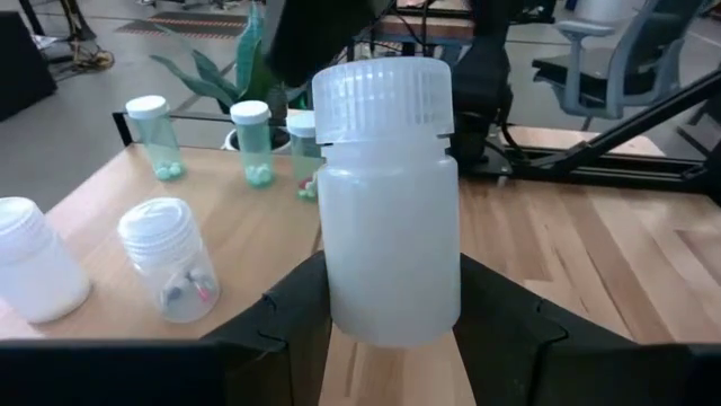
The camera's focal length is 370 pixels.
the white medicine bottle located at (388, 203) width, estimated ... 3.4 cm
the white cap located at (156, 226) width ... 3.6 cm
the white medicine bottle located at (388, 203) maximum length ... 6.6 cm
